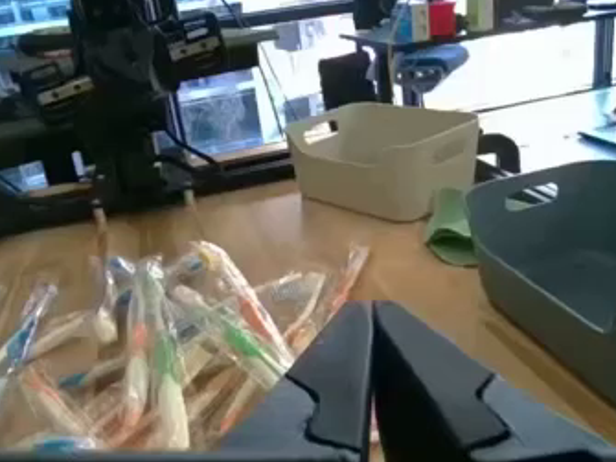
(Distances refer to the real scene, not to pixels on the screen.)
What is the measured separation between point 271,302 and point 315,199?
25.8 cm

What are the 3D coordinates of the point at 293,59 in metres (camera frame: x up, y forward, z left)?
(1.052, 3.648, 0.088)

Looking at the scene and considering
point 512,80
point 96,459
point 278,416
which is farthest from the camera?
point 512,80

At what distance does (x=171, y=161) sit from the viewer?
0.763m

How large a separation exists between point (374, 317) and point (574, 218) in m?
0.422

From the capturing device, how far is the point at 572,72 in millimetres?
4258

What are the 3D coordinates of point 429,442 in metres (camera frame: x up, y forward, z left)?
(-0.024, 0.069, -0.014)

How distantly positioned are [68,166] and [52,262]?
1.537 feet

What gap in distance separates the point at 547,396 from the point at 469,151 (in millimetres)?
329

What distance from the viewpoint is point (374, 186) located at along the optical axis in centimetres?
59.7

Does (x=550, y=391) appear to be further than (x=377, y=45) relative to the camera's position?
No

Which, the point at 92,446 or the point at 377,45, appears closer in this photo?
the point at 92,446

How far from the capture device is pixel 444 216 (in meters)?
0.563

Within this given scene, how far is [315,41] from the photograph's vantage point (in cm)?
363.4

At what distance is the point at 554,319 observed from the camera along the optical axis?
0.350 metres

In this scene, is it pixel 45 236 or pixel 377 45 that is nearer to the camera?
pixel 45 236

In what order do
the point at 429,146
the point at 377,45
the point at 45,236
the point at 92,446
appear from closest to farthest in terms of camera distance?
the point at 92,446, the point at 429,146, the point at 45,236, the point at 377,45

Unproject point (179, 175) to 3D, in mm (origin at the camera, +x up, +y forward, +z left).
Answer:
(69, 748, 160)

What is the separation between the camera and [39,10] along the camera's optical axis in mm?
3358

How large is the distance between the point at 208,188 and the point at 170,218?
80mm

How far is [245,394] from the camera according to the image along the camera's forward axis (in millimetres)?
363

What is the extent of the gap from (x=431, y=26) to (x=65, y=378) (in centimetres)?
225.6

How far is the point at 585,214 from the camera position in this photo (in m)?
0.465
